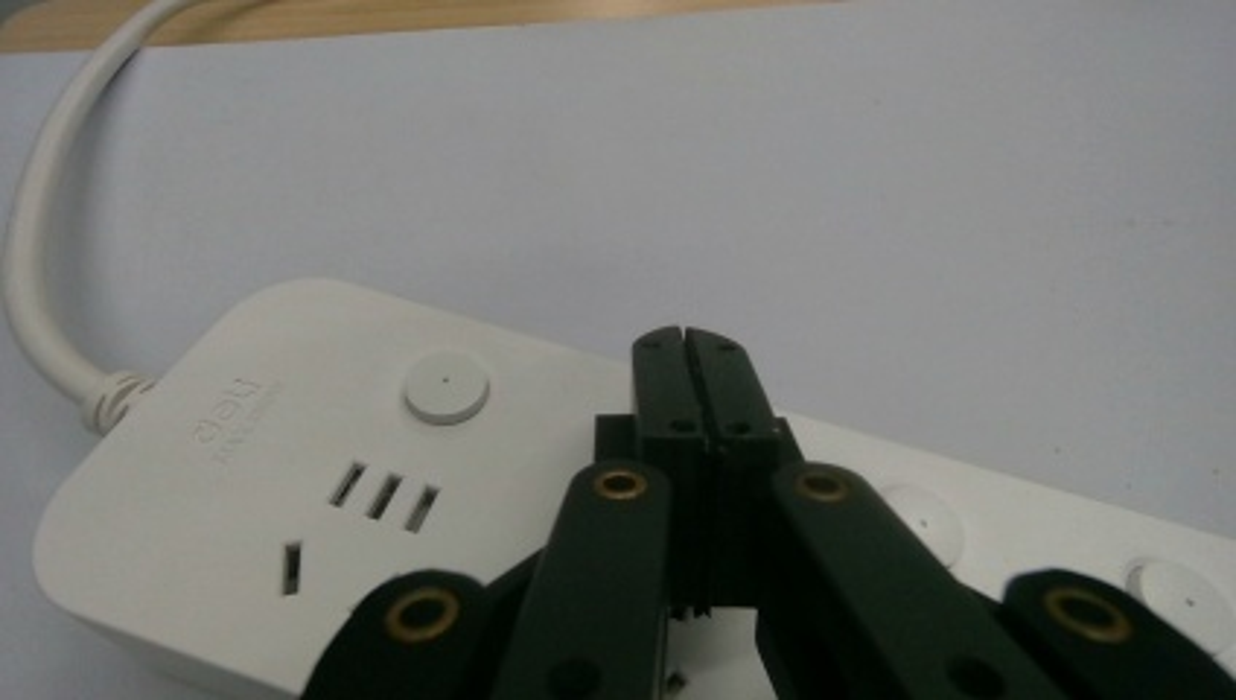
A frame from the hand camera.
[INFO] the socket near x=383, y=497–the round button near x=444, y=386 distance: 2.1 centimetres
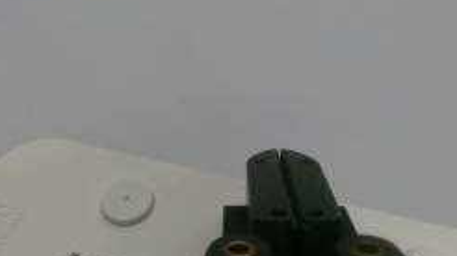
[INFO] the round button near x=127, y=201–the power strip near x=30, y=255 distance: 2.8 centimetres
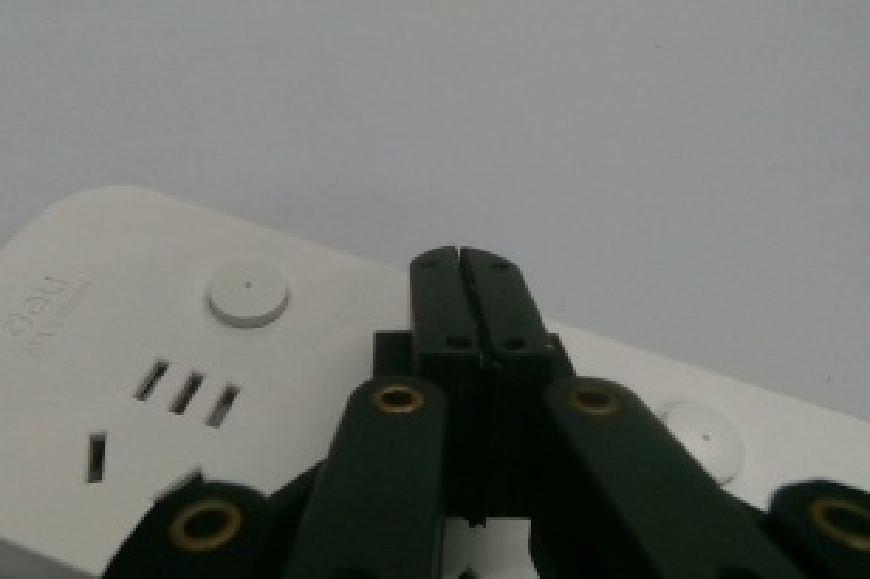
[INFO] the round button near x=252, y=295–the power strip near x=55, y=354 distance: 3.3 centimetres
